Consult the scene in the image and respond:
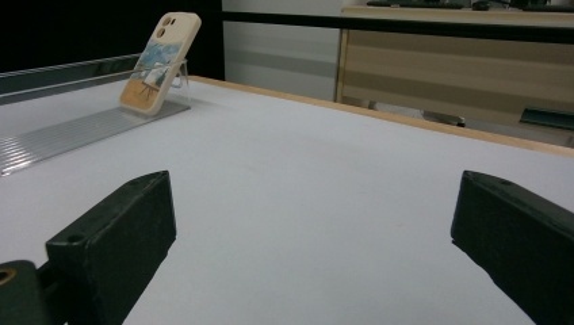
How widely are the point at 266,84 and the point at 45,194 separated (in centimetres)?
155.9

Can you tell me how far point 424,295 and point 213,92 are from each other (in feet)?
1.586

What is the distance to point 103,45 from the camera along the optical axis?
1192 millimetres

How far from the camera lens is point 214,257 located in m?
0.198

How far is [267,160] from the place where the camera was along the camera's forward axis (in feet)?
1.043

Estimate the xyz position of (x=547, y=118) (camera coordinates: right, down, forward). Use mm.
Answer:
(1035, -172, 1157)

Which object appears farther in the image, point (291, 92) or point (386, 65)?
point (291, 92)

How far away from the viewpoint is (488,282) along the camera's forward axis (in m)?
0.182

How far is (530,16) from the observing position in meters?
1.041

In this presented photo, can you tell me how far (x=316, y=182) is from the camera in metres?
0.281

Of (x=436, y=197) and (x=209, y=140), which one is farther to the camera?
(x=209, y=140)

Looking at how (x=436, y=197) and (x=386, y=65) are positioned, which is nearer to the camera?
(x=436, y=197)

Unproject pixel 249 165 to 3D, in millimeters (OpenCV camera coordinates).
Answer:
(-38, 4, 308)

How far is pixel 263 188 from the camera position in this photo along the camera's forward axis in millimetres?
270

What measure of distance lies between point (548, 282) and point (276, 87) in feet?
5.628

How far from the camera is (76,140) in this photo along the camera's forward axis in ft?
1.137

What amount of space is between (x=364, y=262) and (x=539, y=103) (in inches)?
54.13
